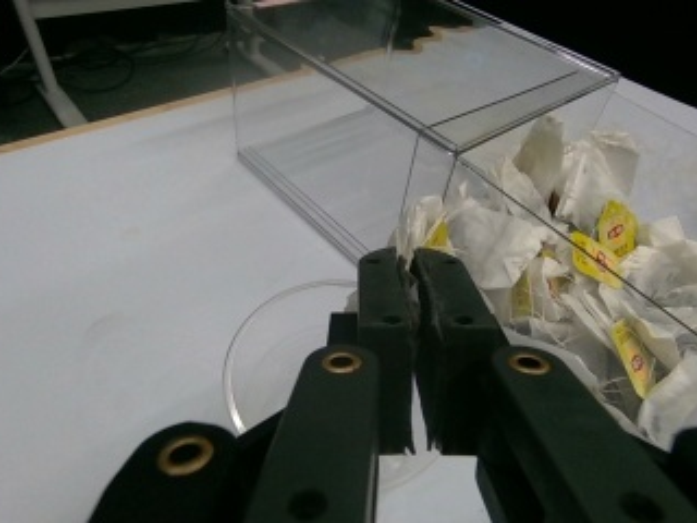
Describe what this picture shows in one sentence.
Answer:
A black robot gripper is held over a white table with a round clear object beneath it, next to clear plastic containers and a pile of tea bags with yellow tags.
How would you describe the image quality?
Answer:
Slightly soft and grainy
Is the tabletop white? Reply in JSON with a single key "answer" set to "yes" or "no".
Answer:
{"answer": "yes"}
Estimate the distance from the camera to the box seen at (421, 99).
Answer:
approx. 0.396 m
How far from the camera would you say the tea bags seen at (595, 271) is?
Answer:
approx. 0.218 m
